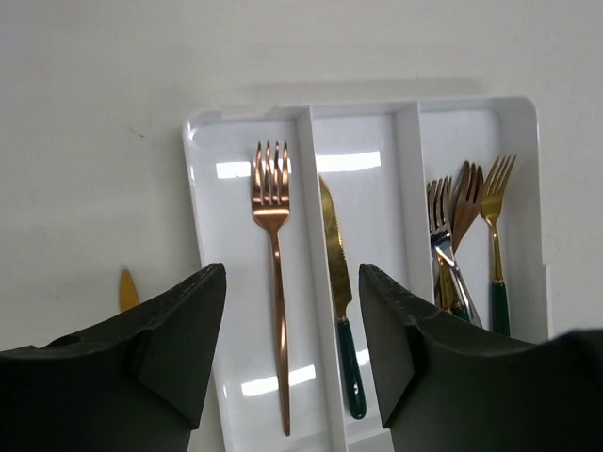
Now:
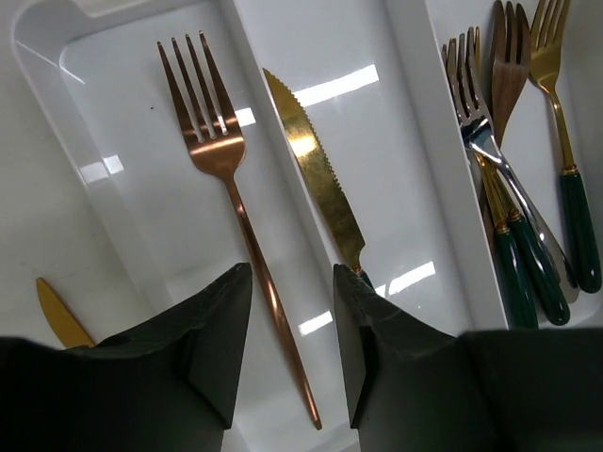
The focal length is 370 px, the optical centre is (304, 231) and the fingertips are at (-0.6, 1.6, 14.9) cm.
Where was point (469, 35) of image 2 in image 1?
[445, 180]
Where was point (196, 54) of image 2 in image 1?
[278, 153]
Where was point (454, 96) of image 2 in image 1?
[430, 214]
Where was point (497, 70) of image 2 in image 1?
[459, 204]
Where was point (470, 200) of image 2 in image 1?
[428, 285]
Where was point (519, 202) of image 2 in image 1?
[461, 295]
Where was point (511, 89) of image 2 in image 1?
[467, 218]
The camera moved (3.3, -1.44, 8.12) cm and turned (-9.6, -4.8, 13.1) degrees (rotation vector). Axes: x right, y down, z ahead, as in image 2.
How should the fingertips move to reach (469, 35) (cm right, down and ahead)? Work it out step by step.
Same point in image 1: (445, 180)
Lens distortion: small
Without the rotation = (445, 180) rotated by (9.6, 4.8, -13.1) degrees = (465, 74)
Parallax in y = 74 - 35 = 39 px
Pixels from centre = 74 - 231 = -157 px
Depth = (focal length · move down - pixels from centre · move ahead) / parallax = (370 · (-1.44) - (-157) · 8.12) / 39 = (-532.8 - (-1274.84)) / 39 = 742.04 / 39 = 19.0 cm
Right of the camera ≈ 8.6 cm
Down from the camera ≈ -10.3 cm
Offset = (right, down, depth) - fingertips = (8.6, -10.3, 19.0) - (-0.6, 1.6, 14.9) = (9.2, -11.9, 4.1) cm
Would closing now pinch that exact spot? no
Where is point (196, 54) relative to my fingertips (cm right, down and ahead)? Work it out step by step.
Same point in image 1: (278, 153)
Lens distortion: small
Without the rotation = (278, 153) rotated by (9.6, 4.8, -13.1) degrees = (283, 91)
Parallax in x = 283 - 196 = 87 px
Pixels from centre = 283 - 304 = -21 px
Depth = (focal length · move right - pixels from centre · move ahead) / parallax = (370 · 3.3 - (-21) · 8.12) / 87 = (1221 - (-170.52)) / 87 = 1391.52 / 87 = 16.0 cm
Right of the camera = (x - centre x) · depth / focal length = (196 - 304) · 16.0 / 370 = -4.7 cm
Down from the camera = (y - centre y) · depth / focal length = (54 - 231) · 16.0 / 370 = -7.7 cm
Offset = (right, down, depth) - fingertips = (-4.7, -7.7, 16.0) - (-0.6, 1.6, 14.9) = (-4.1, -9.3, 1.1) cm
Would closing now pinch that exact spot? no
